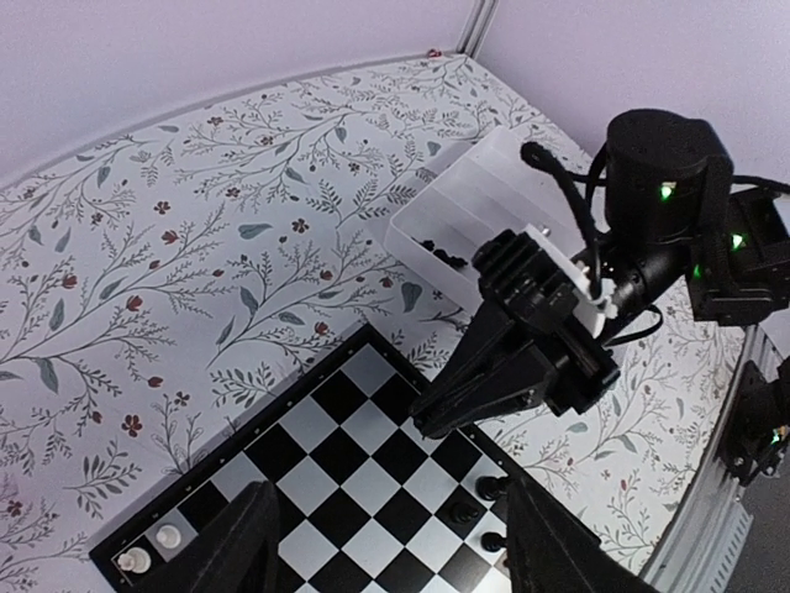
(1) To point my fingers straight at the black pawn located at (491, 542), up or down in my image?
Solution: down
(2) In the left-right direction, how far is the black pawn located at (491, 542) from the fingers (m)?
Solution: 0.07 m right
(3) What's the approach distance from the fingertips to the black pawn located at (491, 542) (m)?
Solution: roughly 0.10 m
